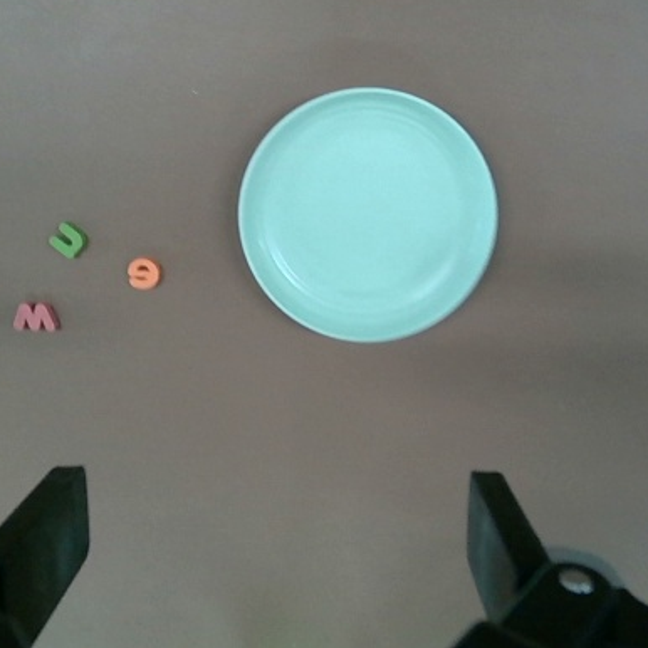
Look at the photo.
Does the green plate near (370, 214) lie closer than 210 millimetres to the tips of the claw? Answer in JSON. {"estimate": false}
